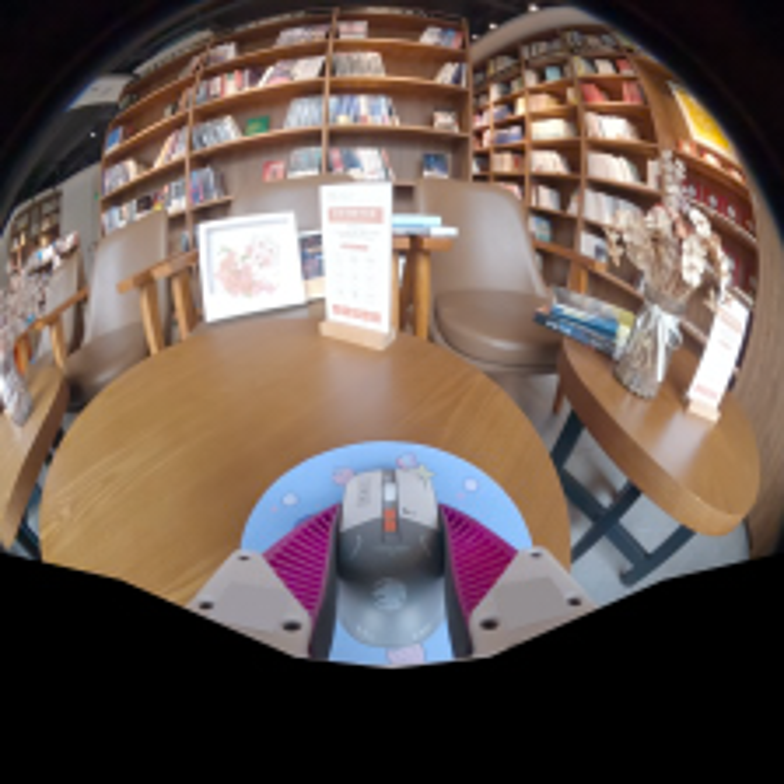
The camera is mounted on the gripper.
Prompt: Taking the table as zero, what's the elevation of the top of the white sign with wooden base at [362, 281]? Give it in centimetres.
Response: Its top is 20.4 cm up.

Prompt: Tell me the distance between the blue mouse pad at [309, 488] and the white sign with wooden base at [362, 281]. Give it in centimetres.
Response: I'd say 26.4 cm.

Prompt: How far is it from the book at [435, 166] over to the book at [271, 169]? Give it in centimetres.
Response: Best guess: 104.4 cm.

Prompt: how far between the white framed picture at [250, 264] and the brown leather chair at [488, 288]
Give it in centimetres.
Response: Approximately 78.2 cm.

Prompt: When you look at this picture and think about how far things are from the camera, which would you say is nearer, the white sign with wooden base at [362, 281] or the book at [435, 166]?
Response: That's the white sign with wooden base.

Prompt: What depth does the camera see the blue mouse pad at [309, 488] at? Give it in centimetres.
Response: I'd say 22.2 cm.

